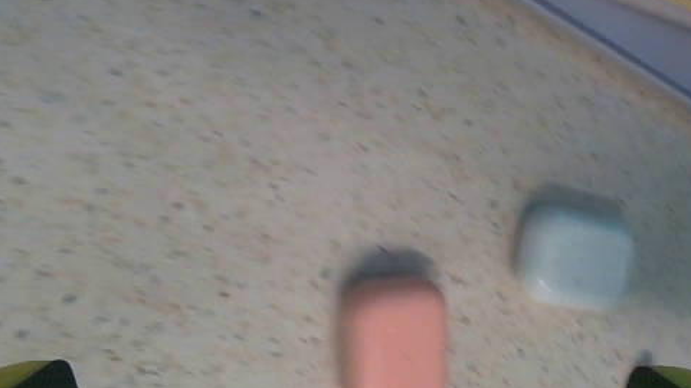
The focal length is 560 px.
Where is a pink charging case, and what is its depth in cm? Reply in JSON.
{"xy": [393, 318], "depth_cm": 21.8}
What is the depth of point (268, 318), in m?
0.221
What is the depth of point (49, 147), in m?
0.192
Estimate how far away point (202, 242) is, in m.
0.211
